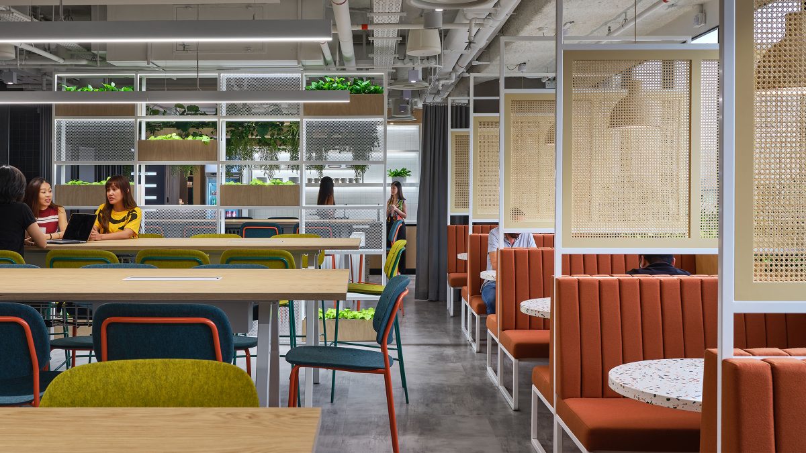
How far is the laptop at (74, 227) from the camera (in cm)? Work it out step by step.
Edge pixels: (50, 243), (96, 215)
True size ~ 41.8 cm
Size in the image = sqrt((96 - 50)**2 + (243 - 215)**2) = 54 px
Focal length ~ 680 px
Distance from the camera = focal length * true size / size in the image = 680 * 41.8 / 54 = 526.4 cm
